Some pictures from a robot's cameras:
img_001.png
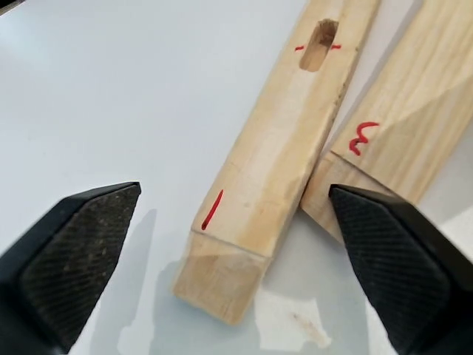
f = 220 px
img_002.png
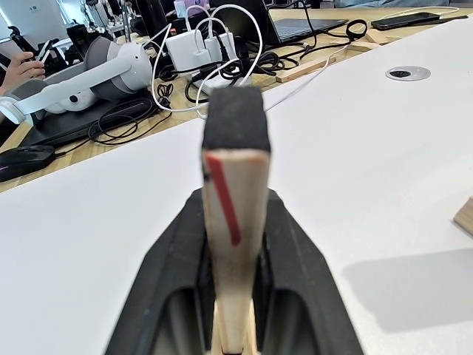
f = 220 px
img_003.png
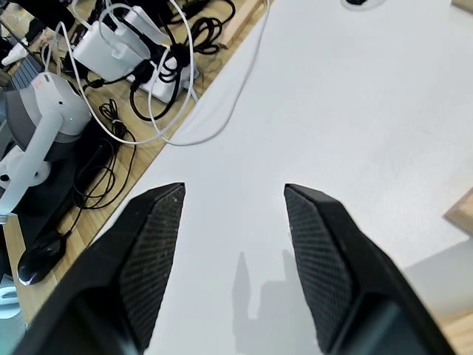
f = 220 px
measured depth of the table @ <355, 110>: 0.250 m
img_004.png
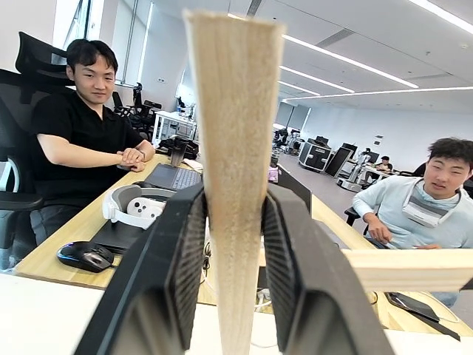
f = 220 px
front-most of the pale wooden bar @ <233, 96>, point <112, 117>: the pale wooden bar @ <233, 96>
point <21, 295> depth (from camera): 0.381 m
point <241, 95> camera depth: 0.068 m
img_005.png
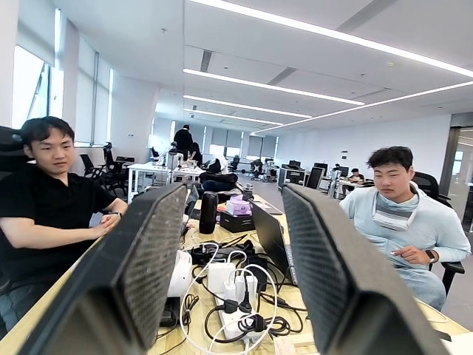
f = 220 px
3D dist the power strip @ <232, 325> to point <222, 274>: 0.126 m
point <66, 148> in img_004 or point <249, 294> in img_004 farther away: point <66, 148> in img_004
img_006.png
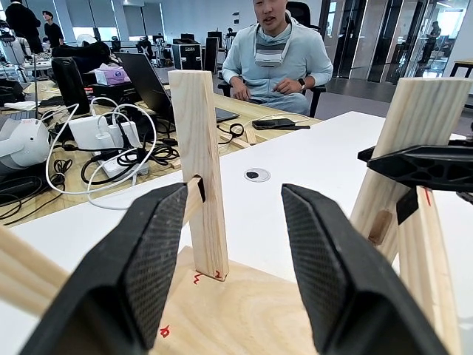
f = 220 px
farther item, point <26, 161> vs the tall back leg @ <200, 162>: point <26, 161>
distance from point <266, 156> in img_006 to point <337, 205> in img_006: 0.526 m
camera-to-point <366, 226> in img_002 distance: 0.175 m
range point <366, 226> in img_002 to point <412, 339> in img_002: 0.074 m
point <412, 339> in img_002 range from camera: 0.122 m
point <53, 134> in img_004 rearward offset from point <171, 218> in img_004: 0.799 m
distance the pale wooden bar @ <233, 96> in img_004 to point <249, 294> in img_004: 0.093 m
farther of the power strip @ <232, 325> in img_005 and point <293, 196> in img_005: the power strip @ <232, 325> in img_005
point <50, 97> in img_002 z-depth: 0.415 m
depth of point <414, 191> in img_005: 1.203 m
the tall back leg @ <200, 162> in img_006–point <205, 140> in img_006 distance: 0.019 m
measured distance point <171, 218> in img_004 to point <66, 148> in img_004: 1.043 m
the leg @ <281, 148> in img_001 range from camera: 0.100 m
